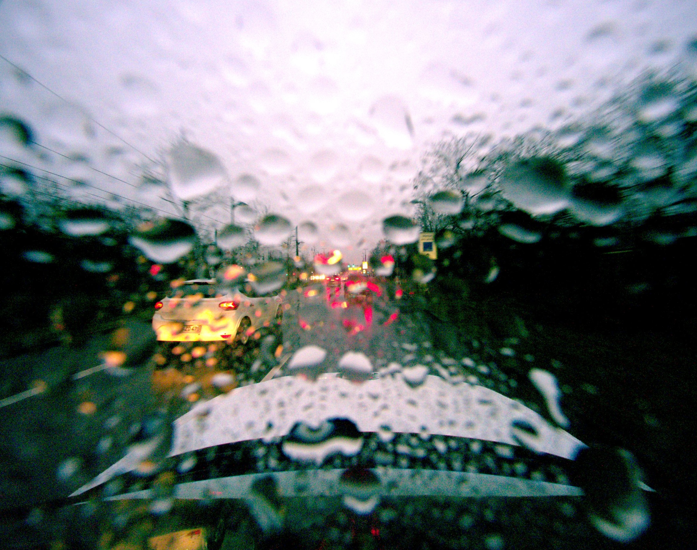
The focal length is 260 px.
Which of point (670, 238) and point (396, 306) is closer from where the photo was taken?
point (670, 238)

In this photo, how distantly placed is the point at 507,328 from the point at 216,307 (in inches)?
241

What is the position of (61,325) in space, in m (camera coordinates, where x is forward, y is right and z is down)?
(7.65, -8.57, 1.50)

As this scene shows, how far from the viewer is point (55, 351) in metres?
5.53

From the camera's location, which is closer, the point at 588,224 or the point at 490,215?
the point at 588,224

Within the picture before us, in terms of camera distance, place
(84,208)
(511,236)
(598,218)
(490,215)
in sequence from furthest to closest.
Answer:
1. (490,215)
2. (511,236)
3. (598,218)
4. (84,208)

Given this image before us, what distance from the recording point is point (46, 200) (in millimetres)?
7954

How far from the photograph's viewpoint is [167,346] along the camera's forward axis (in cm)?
432

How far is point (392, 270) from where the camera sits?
17.0 m

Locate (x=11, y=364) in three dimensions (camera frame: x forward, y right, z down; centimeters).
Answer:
(474, -620, 163)

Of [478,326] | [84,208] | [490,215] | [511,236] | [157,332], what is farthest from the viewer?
[490,215]

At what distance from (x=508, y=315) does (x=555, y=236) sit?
6.86m

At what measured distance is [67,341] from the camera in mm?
6119

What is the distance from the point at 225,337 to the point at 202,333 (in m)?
0.38

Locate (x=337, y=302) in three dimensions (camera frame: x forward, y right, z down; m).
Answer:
(15.90, -0.98, 1.76)

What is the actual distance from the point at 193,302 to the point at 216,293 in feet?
1.42

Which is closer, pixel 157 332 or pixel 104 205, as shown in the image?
pixel 157 332

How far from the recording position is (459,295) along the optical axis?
14.0 metres

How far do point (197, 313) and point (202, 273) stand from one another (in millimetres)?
842

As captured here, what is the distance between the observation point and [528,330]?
5867 millimetres

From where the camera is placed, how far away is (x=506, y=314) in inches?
300

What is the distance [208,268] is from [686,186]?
1281 centimetres

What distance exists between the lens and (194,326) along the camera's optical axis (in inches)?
174
